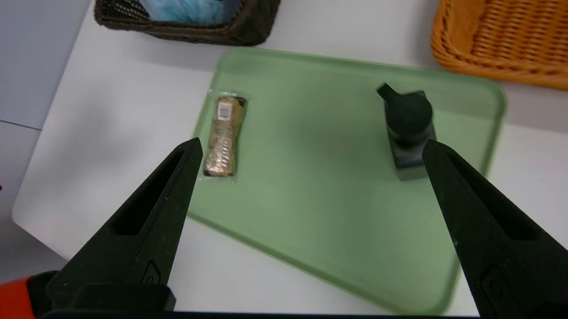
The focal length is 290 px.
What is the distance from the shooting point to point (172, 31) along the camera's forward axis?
37.8 cm

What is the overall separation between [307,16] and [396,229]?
0.317m

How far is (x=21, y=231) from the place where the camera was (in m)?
0.634

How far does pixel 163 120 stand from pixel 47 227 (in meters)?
0.329

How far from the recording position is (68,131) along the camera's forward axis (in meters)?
0.584

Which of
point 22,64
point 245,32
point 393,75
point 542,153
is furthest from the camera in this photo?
point 22,64

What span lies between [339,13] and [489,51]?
0.192 metres

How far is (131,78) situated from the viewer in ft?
1.770

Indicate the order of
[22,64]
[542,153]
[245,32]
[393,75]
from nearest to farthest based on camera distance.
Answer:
[542,153], [393,75], [245,32], [22,64]

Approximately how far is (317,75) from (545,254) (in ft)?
1.151

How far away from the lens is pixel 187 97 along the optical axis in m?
0.476

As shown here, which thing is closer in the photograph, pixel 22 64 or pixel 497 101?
pixel 497 101

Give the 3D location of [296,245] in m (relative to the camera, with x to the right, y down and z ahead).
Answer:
(0.013, 0.104, 0.357)

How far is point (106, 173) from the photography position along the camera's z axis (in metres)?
0.517

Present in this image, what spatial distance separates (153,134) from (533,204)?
521mm

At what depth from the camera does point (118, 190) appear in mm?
498

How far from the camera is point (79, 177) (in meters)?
0.544

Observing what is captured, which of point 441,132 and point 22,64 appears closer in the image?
point 441,132

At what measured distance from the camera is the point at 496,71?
233 mm

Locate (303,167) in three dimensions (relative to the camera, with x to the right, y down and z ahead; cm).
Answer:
(2.2, 0.8, 37.2)

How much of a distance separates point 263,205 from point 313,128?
12.1 cm

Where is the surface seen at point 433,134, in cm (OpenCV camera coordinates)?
(12.0, -2.2, 23.4)

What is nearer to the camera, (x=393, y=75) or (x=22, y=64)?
(x=393, y=75)
